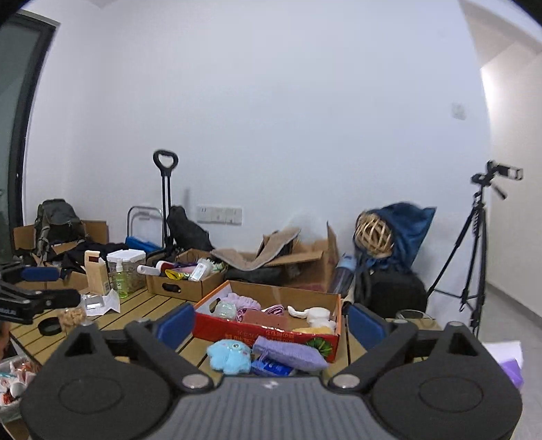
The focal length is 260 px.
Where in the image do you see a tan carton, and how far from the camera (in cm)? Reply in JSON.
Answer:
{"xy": [96, 273], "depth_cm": 67.7}

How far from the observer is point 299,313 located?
64.6 cm

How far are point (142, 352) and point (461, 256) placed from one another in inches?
57.93

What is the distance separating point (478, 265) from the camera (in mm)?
1046

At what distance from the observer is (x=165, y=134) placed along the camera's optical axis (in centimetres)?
136.0

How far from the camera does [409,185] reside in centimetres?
112.9

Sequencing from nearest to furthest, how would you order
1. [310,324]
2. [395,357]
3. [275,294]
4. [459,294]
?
[395,357]
[310,324]
[275,294]
[459,294]

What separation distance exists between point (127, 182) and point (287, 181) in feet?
3.293

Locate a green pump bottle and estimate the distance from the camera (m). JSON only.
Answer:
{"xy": [120, 276], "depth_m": 0.696}

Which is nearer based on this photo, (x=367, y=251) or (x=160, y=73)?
(x=367, y=251)

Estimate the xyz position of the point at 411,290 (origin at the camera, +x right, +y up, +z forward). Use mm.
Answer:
(508, -244, 802)

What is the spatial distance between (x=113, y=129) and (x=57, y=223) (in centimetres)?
72.8

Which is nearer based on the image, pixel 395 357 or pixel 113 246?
pixel 395 357

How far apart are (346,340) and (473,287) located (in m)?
1.078

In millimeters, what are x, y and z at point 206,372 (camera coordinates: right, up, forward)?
(-123, -283, 410)

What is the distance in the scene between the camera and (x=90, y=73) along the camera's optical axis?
1442 millimetres

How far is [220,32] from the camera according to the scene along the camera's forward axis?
123.4cm

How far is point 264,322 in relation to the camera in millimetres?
525

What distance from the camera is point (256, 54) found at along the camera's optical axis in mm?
1214
